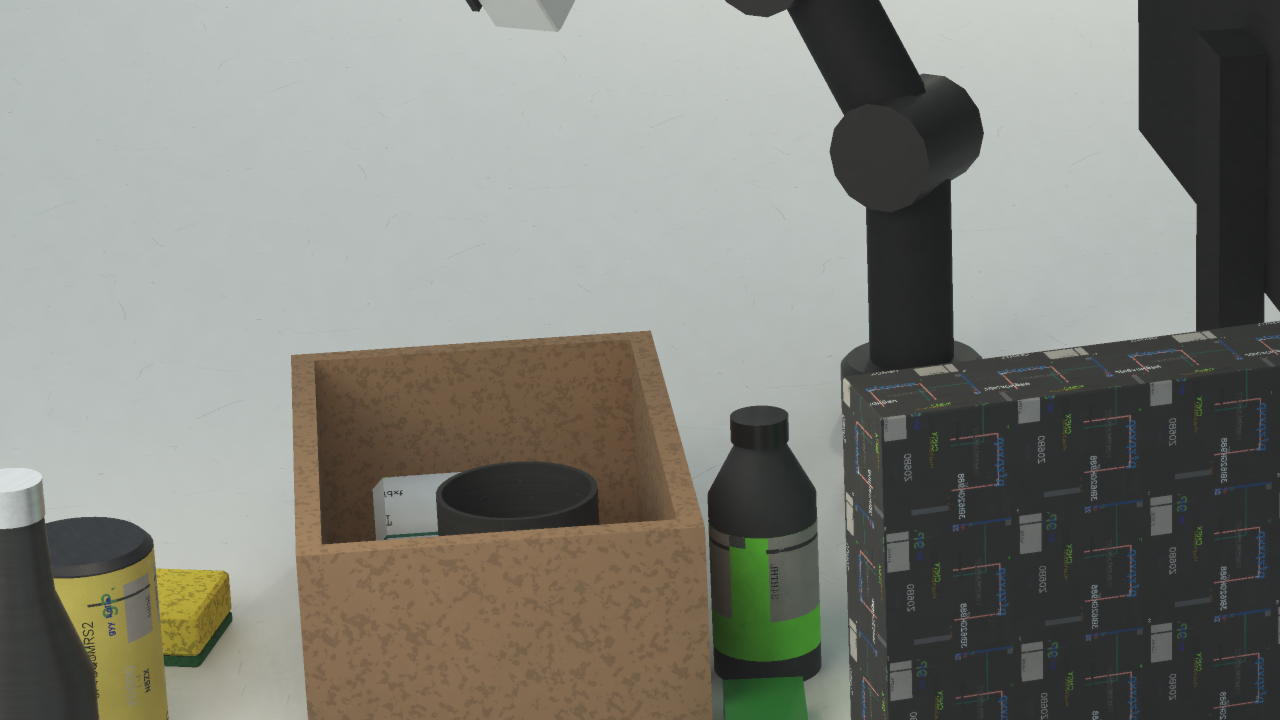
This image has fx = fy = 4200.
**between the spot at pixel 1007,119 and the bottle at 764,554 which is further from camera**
the spot at pixel 1007,119

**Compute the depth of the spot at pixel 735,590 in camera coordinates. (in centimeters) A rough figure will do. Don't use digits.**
two hundred fifteen centimetres

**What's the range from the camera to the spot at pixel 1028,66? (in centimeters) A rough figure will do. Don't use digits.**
three hundred twenty-six centimetres

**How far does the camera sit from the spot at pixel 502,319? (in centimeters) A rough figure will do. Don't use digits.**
two hundred seventy-four centimetres

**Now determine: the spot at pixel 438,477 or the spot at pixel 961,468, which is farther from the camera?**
the spot at pixel 438,477

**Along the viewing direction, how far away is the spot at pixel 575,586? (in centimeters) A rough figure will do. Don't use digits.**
two hundred six centimetres

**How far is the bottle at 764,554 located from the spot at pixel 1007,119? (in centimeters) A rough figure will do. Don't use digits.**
one hundred five centimetres

